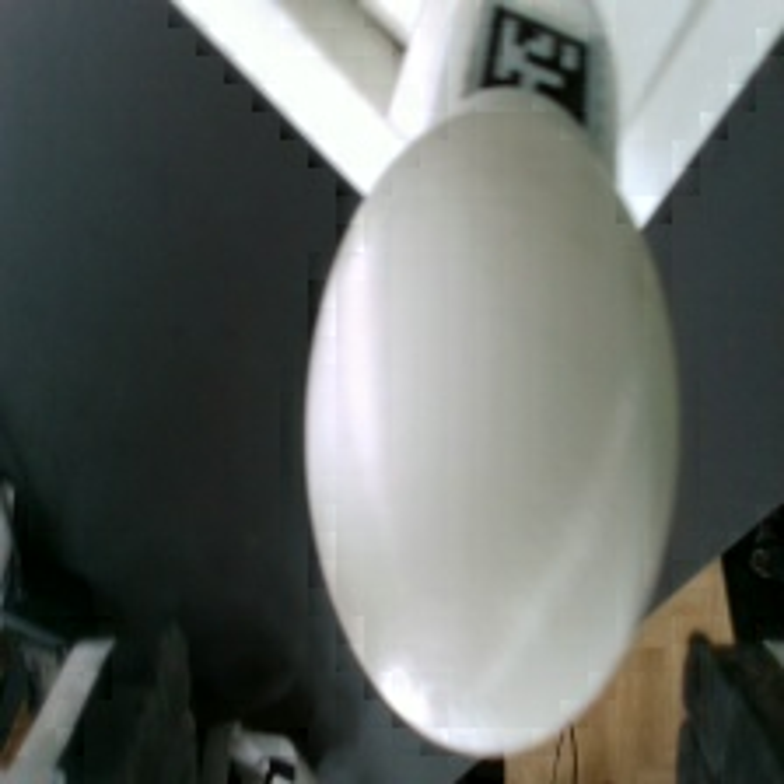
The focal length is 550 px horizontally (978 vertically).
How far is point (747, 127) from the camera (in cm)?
20.6
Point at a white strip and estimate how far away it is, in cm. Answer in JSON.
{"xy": [288, 54], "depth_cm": 18.7}
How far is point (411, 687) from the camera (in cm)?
8.4
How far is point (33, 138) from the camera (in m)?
0.261
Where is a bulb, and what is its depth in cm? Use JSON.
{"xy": [491, 407], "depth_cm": 7.8}
